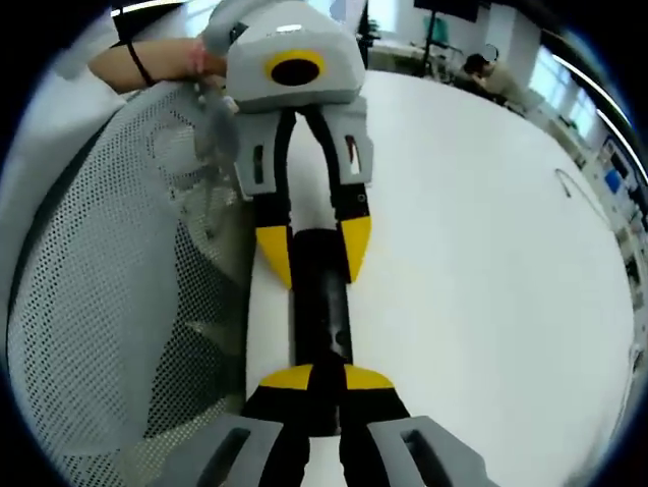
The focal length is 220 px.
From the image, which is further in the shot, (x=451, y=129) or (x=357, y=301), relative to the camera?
(x=451, y=129)

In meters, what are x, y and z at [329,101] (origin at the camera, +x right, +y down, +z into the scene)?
(0.003, -0.088, 0.112)

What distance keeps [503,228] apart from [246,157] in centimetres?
26.1

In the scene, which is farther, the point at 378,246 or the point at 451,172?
the point at 451,172

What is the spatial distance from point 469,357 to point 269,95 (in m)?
0.222

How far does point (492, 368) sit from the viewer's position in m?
0.113

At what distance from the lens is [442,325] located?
13.8cm

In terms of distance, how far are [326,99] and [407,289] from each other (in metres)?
0.144

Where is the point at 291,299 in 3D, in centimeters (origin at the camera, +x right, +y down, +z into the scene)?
(-2.4, 4.1, 15.4)

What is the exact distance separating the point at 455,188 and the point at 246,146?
0.717ft

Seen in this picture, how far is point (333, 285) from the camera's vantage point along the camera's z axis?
140 millimetres

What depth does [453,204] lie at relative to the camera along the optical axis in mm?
199

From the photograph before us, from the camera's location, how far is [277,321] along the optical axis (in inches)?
5.73

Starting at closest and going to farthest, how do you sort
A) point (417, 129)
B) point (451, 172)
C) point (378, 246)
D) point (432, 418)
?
point (432, 418) < point (378, 246) < point (451, 172) < point (417, 129)

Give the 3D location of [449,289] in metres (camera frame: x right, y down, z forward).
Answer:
(0.102, 0.036, 0.152)

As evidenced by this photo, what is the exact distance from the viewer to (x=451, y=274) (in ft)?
0.521

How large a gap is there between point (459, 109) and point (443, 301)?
1.563ft

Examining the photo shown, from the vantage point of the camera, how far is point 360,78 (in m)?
0.092

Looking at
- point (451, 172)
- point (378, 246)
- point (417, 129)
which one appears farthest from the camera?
point (417, 129)

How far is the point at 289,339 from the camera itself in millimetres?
138

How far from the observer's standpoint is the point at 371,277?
0.161 metres

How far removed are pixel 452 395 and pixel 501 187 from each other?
0.880 feet

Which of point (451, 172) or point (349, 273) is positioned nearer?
point (349, 273)
